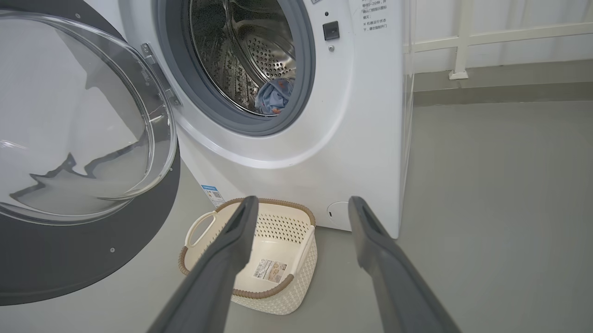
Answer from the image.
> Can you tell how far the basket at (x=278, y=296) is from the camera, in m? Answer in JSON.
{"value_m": 0.348}
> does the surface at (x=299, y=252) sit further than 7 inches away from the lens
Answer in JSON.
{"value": true}
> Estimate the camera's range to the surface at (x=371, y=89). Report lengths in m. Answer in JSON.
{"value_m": 0.318}
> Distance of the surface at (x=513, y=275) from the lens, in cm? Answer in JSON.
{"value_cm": 39.2}
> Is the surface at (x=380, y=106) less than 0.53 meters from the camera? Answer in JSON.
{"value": true}
